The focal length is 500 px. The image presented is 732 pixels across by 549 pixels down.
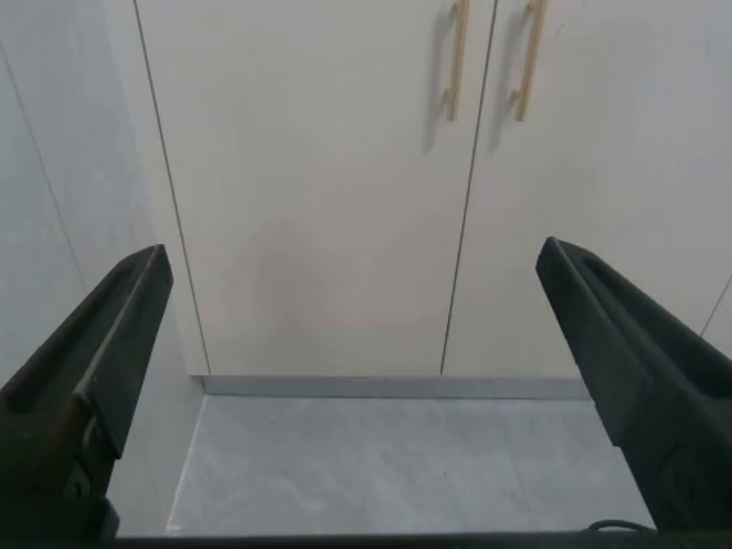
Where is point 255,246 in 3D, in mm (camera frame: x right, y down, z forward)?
(-152, -39, 675)

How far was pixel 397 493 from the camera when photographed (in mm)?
788

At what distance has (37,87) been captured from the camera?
1.352 feet

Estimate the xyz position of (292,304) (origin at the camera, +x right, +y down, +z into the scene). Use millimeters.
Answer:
(-110, 44, 733)

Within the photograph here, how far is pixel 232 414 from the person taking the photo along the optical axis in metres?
0.88

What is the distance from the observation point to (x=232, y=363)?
79.2cm

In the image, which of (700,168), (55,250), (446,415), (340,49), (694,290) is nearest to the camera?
(55,250)

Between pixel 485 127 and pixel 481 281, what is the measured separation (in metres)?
0.22

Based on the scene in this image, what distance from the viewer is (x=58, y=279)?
443 mm

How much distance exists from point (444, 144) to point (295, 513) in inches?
22.81

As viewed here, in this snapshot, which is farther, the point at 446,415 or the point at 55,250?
the point at 446,415

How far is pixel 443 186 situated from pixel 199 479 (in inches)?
23.24

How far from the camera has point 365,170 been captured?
625 mm

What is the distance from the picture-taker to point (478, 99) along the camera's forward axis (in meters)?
0.59

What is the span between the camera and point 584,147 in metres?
0.63

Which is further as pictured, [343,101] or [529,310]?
[529,310]

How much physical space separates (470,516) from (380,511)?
0.14 meters

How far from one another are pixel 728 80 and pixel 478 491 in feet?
2.10

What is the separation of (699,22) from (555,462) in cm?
64.7

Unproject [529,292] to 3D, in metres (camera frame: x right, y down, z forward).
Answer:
(0.236, 0.025, 0.745)

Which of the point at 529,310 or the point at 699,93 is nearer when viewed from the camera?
the point at 699,93

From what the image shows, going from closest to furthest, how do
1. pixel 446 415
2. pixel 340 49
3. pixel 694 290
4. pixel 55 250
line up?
pixel 55 250
pixel 340 49
pixel 694 290
pixel 446 415

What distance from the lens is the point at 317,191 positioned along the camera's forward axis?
0.64m
